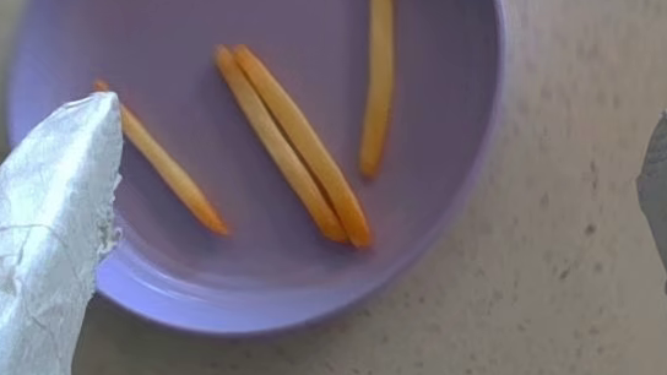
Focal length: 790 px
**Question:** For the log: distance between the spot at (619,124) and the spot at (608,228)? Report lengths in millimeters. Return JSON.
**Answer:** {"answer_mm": 39}

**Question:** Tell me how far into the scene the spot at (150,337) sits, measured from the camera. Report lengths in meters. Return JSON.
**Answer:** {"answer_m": 0.320}

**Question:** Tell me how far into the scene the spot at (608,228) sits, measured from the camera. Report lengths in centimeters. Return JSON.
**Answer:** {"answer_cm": 28.5}

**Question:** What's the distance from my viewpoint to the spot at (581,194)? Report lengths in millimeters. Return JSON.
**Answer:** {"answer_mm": 289}

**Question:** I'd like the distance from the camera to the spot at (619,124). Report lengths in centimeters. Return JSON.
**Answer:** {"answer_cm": 29.1}

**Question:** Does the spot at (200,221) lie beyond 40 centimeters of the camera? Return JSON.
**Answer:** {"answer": false}

